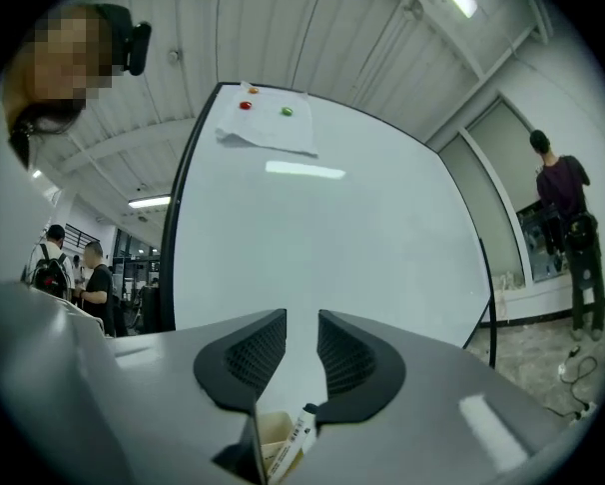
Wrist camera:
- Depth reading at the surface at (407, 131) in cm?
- About 153.8 cm
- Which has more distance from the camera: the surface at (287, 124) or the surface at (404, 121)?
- The surface at (404, 121)
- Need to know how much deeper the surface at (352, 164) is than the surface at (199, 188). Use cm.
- About 11.4 cm
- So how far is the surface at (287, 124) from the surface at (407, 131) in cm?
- About 233.2 cm
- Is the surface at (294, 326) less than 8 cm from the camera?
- No
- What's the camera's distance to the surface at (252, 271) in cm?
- About 17.3 cm
